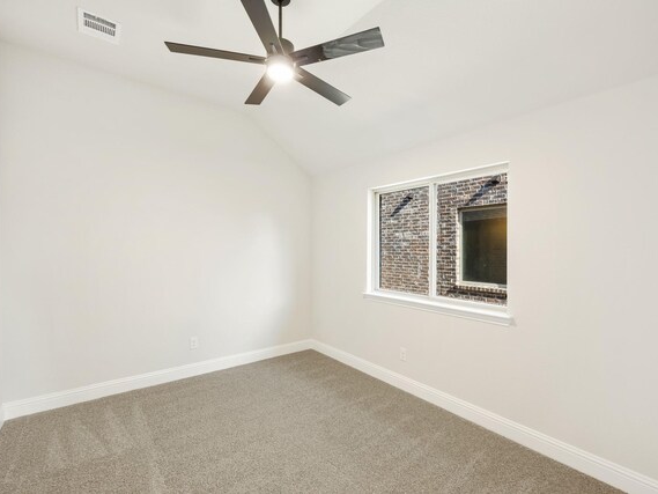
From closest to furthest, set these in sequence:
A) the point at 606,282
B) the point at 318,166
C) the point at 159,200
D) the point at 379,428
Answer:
the point at 606,282
the point at 379,428
the point at 159,200
the point at 318,166

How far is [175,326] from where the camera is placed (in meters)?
3.53

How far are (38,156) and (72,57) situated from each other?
2.92 feet

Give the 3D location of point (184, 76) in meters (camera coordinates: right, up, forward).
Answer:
(-1.33, 1.57, 3.15)

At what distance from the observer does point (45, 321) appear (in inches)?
114

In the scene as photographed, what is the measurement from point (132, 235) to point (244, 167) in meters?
1.40

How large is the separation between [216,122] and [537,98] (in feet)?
10.0

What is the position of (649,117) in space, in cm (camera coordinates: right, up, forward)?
(176, 71, 183)

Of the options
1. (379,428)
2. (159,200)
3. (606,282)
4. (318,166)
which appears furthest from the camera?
(318,166)

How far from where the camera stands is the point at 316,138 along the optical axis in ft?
12.3

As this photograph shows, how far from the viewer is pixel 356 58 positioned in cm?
247

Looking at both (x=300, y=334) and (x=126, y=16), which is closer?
(x=126, y=16)

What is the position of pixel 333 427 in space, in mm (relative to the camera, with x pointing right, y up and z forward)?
(38, -1383, 2602)

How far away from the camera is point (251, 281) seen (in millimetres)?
4042

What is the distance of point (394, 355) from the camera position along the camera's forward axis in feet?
11.0

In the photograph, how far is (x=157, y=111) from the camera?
340 cm

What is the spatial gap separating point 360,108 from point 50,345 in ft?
11.0

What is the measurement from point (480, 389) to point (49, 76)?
4.34 meters

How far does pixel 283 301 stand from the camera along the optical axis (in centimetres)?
431

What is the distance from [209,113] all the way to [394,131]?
6.66 ft

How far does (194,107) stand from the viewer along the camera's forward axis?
11.8ft

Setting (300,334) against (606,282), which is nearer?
(606,282)

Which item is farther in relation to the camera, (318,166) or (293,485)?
(318,166)
